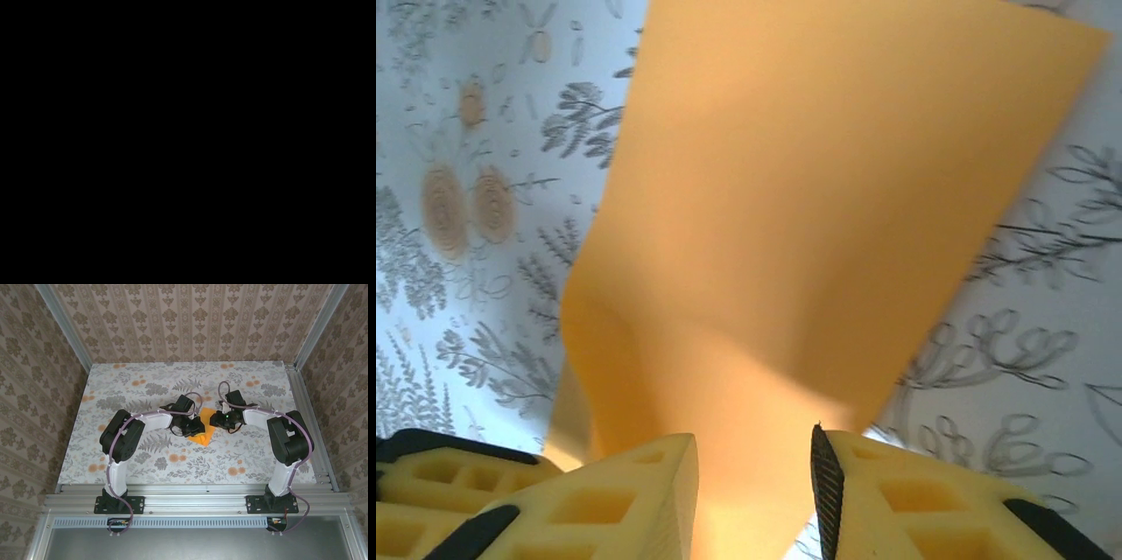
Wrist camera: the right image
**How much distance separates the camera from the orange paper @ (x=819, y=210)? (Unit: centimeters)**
9.9 centimeters

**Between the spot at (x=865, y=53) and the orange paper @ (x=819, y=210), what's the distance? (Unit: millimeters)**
32 millimeters

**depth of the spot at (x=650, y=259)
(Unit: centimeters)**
12.9 centimeters

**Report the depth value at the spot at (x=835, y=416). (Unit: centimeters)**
10.6 centimeters

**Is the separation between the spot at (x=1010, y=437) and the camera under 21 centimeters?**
yes

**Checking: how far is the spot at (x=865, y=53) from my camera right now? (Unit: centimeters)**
8.8 centimeters

